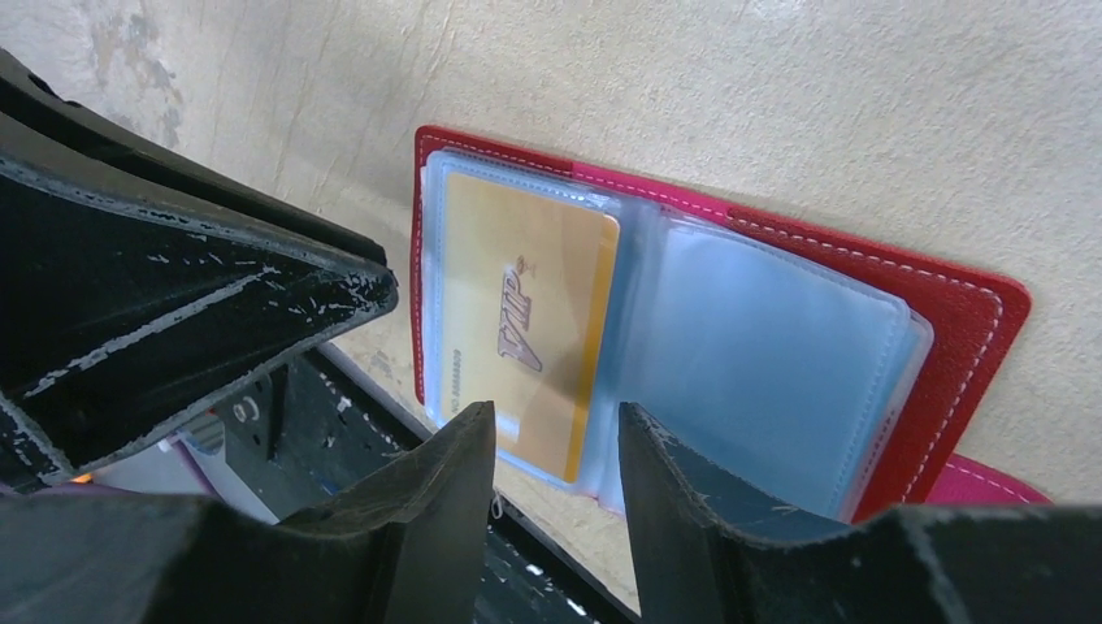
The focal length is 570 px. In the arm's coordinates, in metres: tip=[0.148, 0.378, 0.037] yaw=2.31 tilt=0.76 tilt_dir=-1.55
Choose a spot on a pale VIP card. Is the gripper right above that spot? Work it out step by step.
Pale VIP card: pixel (529, 246)
Going straight down, the gripper lands at: (582, 399)
Gap right in the image: about -0.017 m
Gap up in the image: about 0.042 m
Image right, in the arm's axes = (cos(yaw), sin(yaw)) = (cos(2.31), sin(2.31)) = (-0.674, 0.739)
Image up, in the arm's axes = (-sin(yaw), cos(yaw)) = (-0.739, -0.674)
Move = gap right * image right + gap up * image up = -0.017 * (-0.674, 0.739) + 0.042 * (-0.739, -0.674) = (-0.020, -0.041) m
New position = tip + move = (0.148, 0.378) + (-0.020, -0.041) = (0.128, 0.337) m
Length of the move = sqrt((-0.020)^2 + (-0.041)^2) = 0.046 m
Lined up (within 0.02 m)? 0.046 >= 0.02, so no
